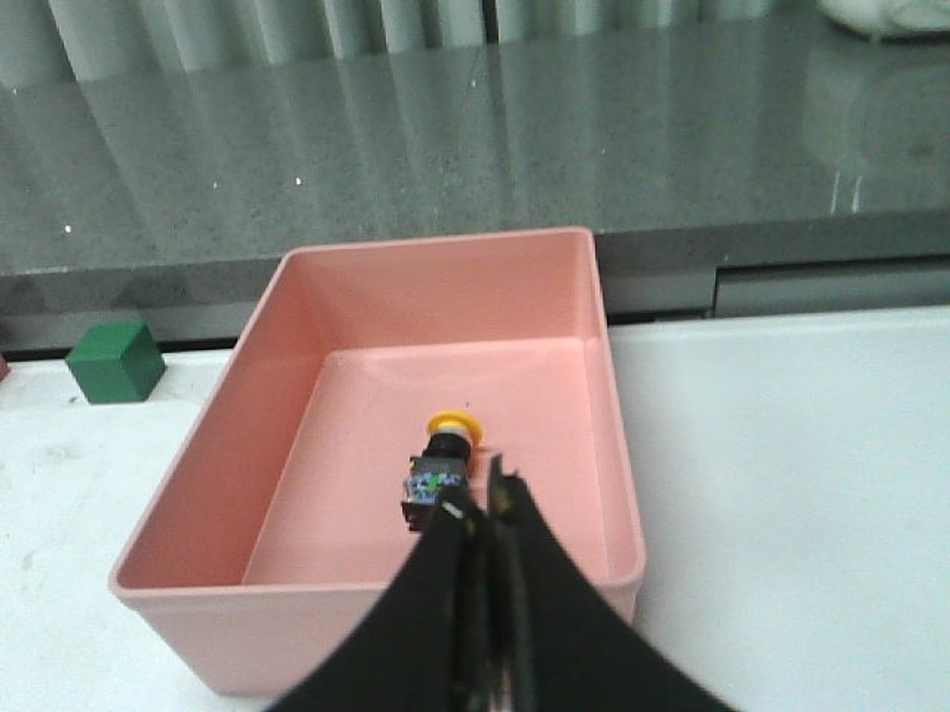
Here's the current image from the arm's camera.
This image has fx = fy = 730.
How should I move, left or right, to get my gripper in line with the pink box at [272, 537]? left
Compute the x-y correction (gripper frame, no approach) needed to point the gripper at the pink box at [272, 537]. 13.0 cm to the left, then 20.9 cm down
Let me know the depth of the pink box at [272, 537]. 46.2 cm
